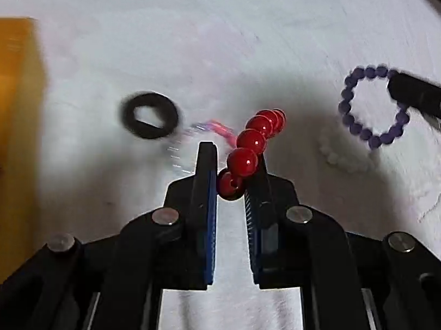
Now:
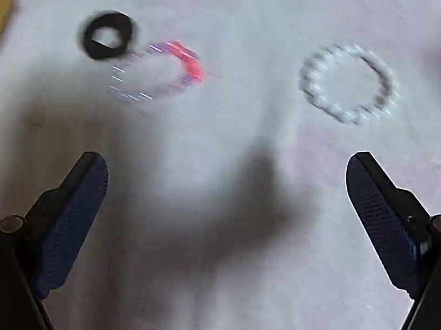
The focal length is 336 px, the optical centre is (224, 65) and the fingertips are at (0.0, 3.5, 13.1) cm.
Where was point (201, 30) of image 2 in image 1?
[230, 108]
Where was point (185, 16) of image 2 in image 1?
[214, 96]
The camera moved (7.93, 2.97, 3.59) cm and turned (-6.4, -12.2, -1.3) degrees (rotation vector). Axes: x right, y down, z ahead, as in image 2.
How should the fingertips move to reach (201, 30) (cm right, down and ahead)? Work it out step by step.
Same point in image 1: (230, 108)
Lens distortion: small
Corrected for the turn = (230, 108) rotated by (6.4, 12.2, 1.3) degrees = (302, 72)
Disparity in x = 302 - 201 = 101 px
Pixels from centre = 302 - 224 = 78 px
Depth = (focal length × move right - pixels from centre × move ahead) / disparity = (336 × 7.93 - 78 × 3.59) / 101 = (2664.48 - 280.02) / 101 = 2384.46 / 101 = 23.6 cm
Right of the camera = (x - centre x) × depth / focal length = (201 - 224) × 23.6 / 336 = -1.6 cm
Down from the camera = (y - centre y) × depth / focal length = (30 - 65) × 23.6 / 336 = -2.5 cm
Offset = (right, down, depth) - fingertips = (-1.6, -2.5, 23.6) - (0.0, 3.5, 13.1) = (-1.6, -6.0, 10.5) cm
If I closed now, would that point be between the fingertips? no
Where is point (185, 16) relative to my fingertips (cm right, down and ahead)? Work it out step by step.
Same point in image 1: (214, 96)
Lens distortion: small
Corrected for the turn = (214, 96) rotated by (6.4, 12.2, 1.3) degrees = (286, 59)
Disparity in x = 286 - 185 = 101 px
Pixels from centre = 286 - 224 = 62 px
Depth = (focal length × move right - pixels from centre × move ahead) / disparity = (336 × 7.93 - 62 × 3.59) / 101 = (2664.48 - 222.58) / 101 = 2441.9 / 101 = 24.2 cm
Right of the camera = (x - centre x) × depth / focal length = (185 - 224) × 24.2 / 336 = -2.8 cm
Down from the camera = (y - centre y) × depth / focal length = (16 - 65) × 24.2 / 336 = -3.5 cm
Offset = (right, down, depth) - fingertips = (-2.8, -3.5, 24.2) - (0.0, 3.5, 13.1) = (-2.8, -7.0, 11.1) cm
If I closed now, would that point be between the fingertips? no
